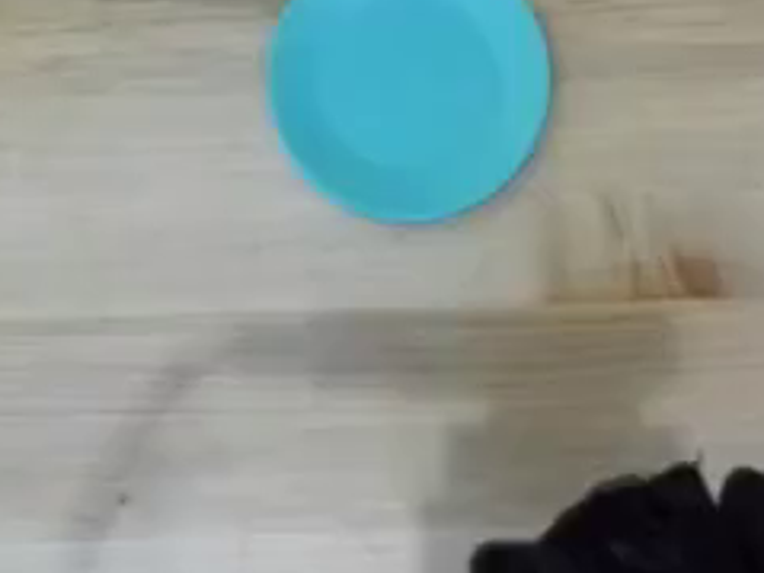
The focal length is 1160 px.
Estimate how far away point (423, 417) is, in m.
0.479
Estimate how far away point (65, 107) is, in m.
0.478
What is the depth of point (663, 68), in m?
0.482
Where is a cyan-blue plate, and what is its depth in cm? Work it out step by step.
Location: (410, 46)
Endpoints: (270, 81), (548, 81)
Apparent size = 548 - 270 = 278 px
True size ≈ 11.3 cm
Distance from the camera = focal length * true size / apparent size = 1160 * 11.3 / 278 = 47.2 cm
